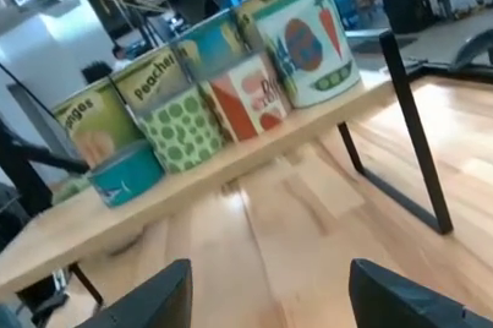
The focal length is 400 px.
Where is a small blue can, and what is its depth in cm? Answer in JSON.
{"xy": [129, 173], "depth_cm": 33.9}
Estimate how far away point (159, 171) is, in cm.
35.9
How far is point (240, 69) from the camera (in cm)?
30.5
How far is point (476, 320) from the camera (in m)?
0.070
